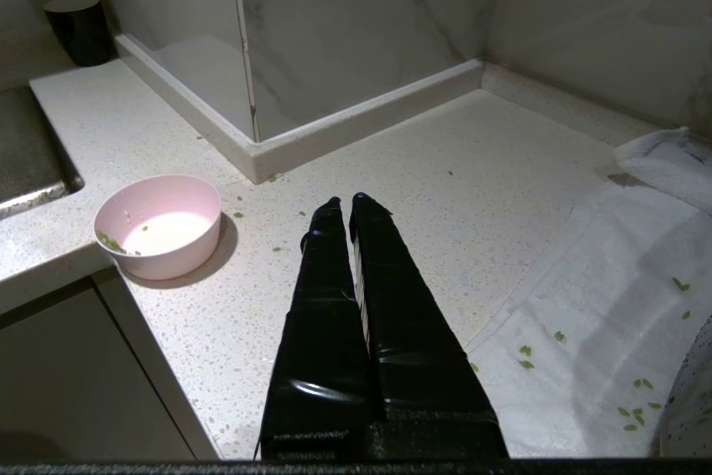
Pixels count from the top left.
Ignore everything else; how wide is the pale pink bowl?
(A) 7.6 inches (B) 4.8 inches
B
